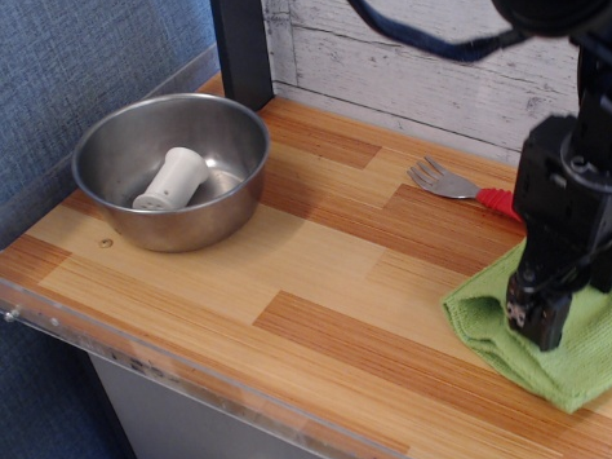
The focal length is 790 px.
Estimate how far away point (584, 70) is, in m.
0.32
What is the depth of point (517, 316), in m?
0.37
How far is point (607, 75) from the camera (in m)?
0.32
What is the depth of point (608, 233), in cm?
36.8
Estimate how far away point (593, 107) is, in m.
0.32
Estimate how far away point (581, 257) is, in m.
0.36
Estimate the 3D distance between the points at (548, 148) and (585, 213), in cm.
3.4
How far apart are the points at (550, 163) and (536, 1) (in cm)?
13.2
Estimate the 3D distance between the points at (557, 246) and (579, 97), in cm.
7.0
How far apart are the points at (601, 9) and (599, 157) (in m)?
0.09
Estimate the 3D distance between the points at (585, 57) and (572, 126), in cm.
4.5
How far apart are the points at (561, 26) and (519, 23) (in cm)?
1.3
